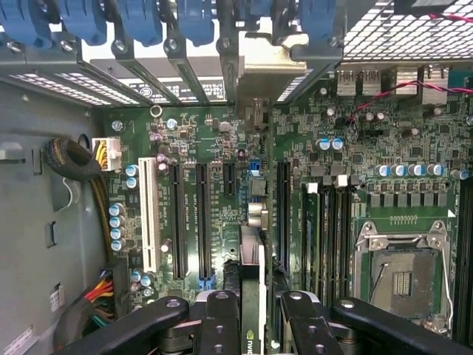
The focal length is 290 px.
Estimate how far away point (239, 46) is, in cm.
11.2
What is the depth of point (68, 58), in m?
0.111
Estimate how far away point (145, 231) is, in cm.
21.8
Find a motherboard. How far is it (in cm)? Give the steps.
Position in the image: (357, 196)
Endpoints: (109, 182), (459, 212)
Size in pixels = √((459 - 109)² + (212 - 182)²) = 351 px
Actual size ≈ 27.5 cm
Depth = focal length · actual size / size in pixels = 290 · 27.5 / 351 = 22.7 cm
